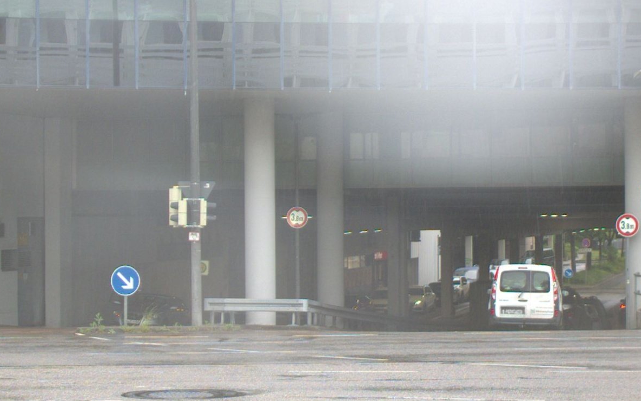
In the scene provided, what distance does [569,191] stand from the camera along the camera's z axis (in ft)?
213

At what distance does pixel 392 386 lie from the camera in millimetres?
19004

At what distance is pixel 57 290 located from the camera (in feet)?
190

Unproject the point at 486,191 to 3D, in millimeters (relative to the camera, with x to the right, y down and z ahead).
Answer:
(5847, -311, 65572)

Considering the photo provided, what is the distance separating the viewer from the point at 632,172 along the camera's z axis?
54683 mm

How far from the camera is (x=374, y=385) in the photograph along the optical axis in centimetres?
1908

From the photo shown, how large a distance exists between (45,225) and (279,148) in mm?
11512

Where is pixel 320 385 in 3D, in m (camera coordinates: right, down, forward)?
(0.00, 1.89, 19.10)

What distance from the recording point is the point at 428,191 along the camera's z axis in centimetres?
6605

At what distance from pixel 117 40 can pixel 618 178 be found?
21.8 m

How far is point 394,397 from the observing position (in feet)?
58.6

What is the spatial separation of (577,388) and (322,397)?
2.68 metres

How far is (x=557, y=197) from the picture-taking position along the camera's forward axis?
65.7 metres

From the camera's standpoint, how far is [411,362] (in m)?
22.6

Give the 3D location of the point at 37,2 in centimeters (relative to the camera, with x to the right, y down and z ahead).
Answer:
(-674, -468, 4397)

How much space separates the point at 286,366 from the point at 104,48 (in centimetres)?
2317

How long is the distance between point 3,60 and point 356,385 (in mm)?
26280
